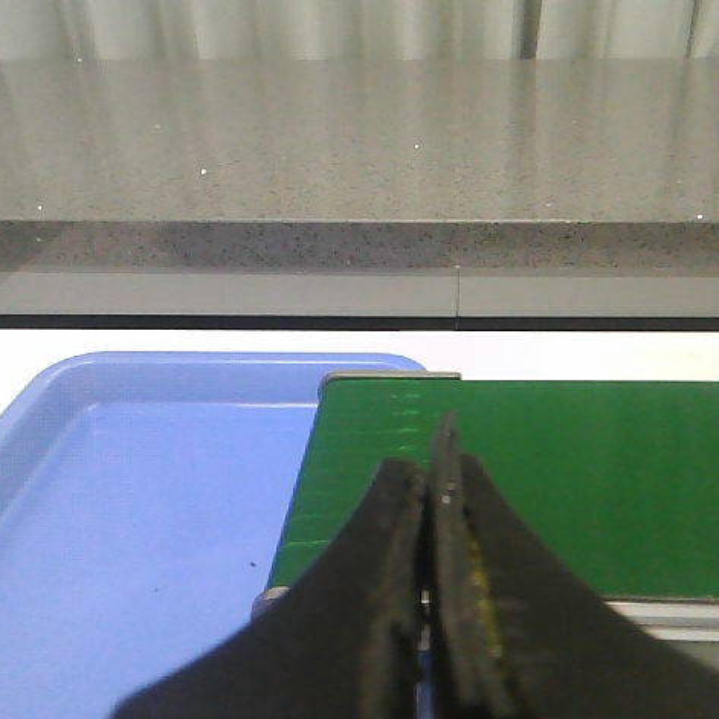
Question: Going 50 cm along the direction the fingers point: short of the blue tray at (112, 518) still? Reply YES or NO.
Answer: NO.

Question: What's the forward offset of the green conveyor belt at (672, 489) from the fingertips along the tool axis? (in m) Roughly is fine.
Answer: The remaining forward travel before the fingers are even with the green conveyor belt at (672, 489) is 0.20 m.

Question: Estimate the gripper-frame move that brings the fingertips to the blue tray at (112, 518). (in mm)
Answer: In the tool frame, the offset from the fingertips to the blue tray at (112, 518) is 170 mm to the left, 169 mm down and 262 mm forward.

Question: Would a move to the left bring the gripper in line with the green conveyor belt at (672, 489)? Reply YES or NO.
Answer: NO.

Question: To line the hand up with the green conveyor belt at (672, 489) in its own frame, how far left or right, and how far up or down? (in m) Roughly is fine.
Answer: Aligning the claw with the green conveyor belt at (672, 489) in gripper coordinates takes 0.11 m to the right and 0.11 m down.

